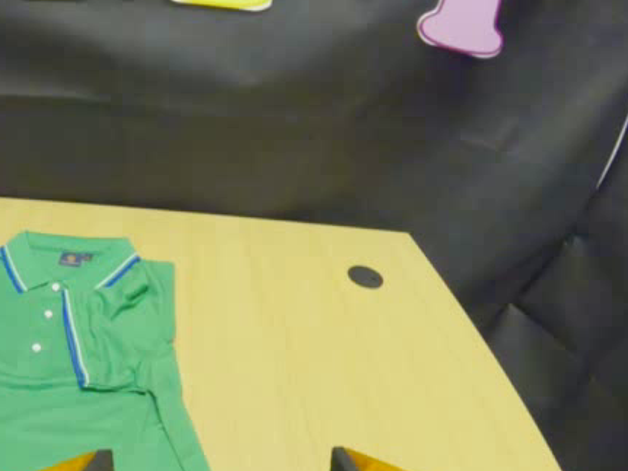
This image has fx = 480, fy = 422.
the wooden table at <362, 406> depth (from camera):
454 millimetres
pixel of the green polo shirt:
<10, 449>
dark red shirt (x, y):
no dark red shirt in view
